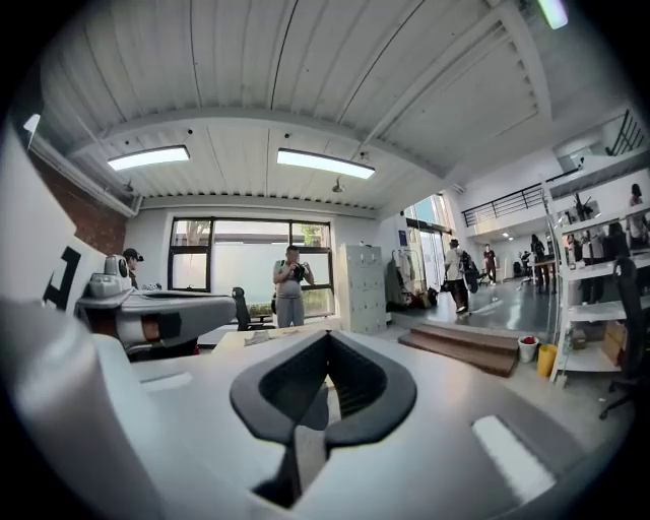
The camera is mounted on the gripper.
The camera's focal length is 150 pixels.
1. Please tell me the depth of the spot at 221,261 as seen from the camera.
Roughly 262.7 cm from the viewpoint.
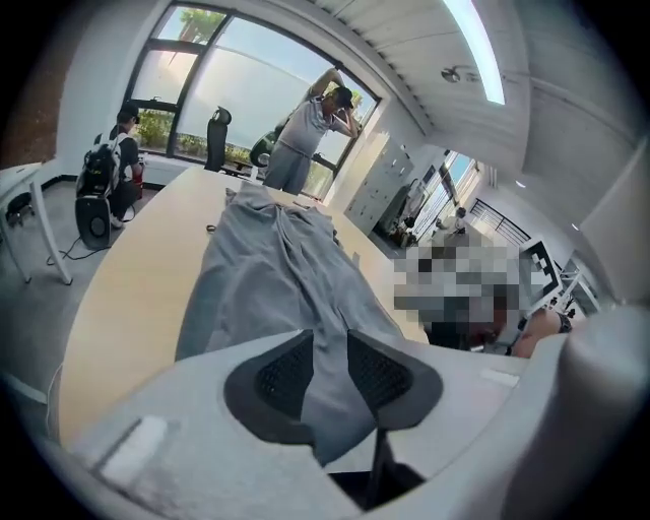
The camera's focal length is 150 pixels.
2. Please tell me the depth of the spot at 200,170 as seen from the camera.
Roughly 54.9 cm from the viewpoint.
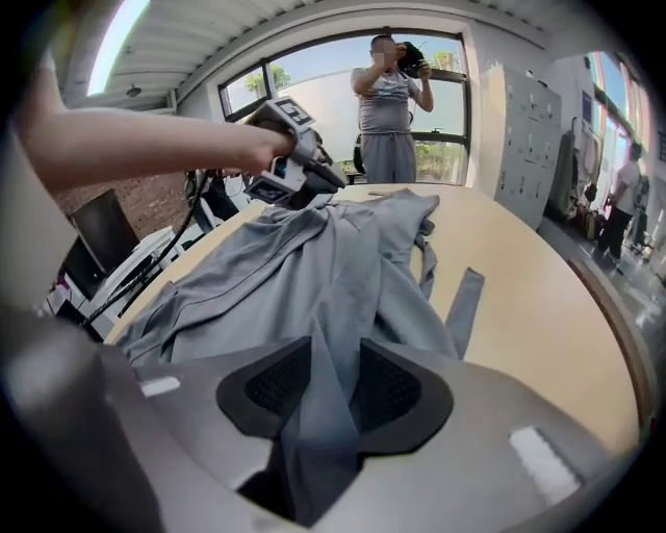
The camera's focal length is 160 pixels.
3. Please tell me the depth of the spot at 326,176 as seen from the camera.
Roughly 24.0 cm from the viewpoint.
